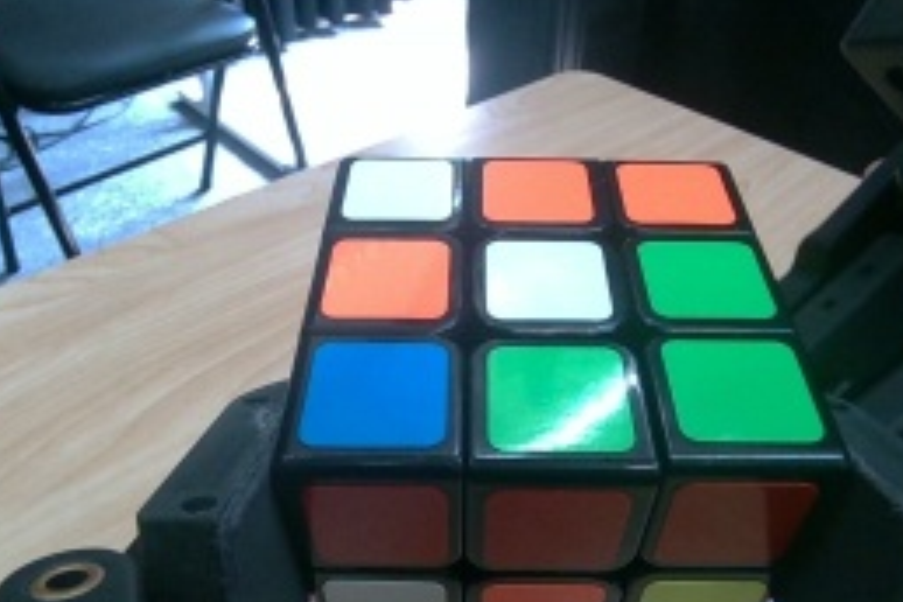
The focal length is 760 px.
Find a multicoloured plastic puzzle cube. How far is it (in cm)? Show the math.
Position in the image: (561, 456)
Opposite edges: (289, 422), (835, 430)
Span in pixels = √((835 - 289)² + (430 - 422)²) = 546 px
Actual span ≈ 5.1 cm
Distance from the camera = focal length × actual span / span in pixels = 760 × 5.1 / 546 = 7.1 cm
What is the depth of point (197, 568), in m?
0.064
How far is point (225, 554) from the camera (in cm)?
6.3
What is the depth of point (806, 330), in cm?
15.1
